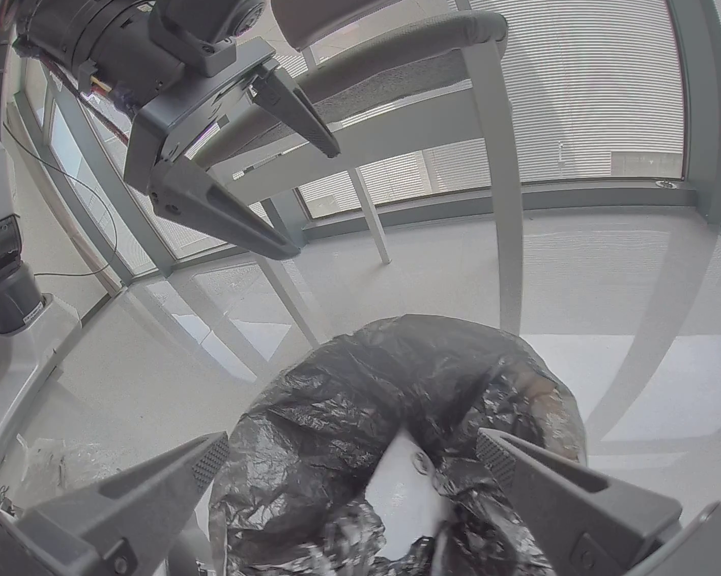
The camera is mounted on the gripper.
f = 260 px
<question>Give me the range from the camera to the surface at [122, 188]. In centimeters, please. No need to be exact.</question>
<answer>121 cm.</answer>
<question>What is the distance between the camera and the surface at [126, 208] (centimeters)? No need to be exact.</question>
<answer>126 cm.</answer>
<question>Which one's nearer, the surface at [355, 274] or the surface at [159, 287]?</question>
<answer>The surface at [355, 274].</answer>
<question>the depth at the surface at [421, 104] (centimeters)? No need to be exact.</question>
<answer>18 cm.</answer>
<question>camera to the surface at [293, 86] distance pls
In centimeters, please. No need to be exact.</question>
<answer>15 cm.</answer>
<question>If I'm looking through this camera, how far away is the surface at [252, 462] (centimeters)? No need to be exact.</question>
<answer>16 cm.</answer>
